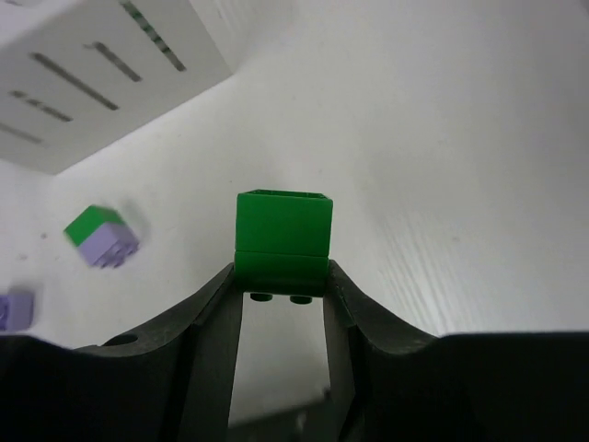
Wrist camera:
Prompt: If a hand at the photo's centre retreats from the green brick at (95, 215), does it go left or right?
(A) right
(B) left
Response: A

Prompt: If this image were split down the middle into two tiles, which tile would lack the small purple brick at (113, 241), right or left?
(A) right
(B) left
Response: A

